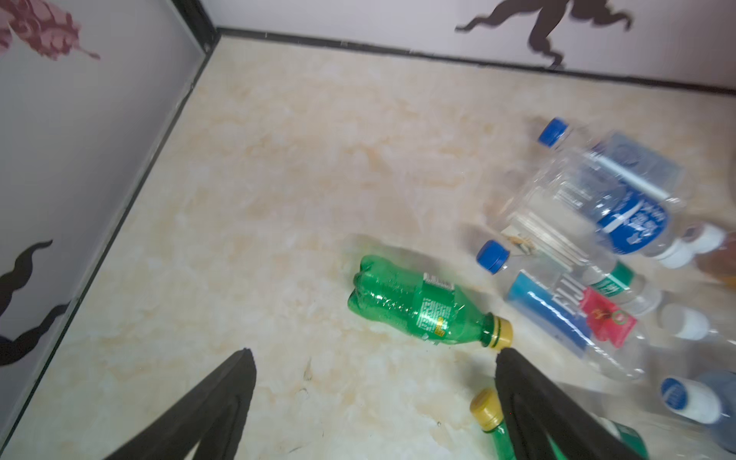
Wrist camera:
- How far is the green bottle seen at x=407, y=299 from the fingertips along the camera's axes (x right, y down, z forward)? Express x, y, z in cm as the signed offset from the fingertips to it.
= 3.5, 2.1, 15.3
- Give me the signed offset of the blue label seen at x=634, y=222 from the camera along each of the axes x right, y down, z forward, in cm.
= 27.2, 0.4, 26.6
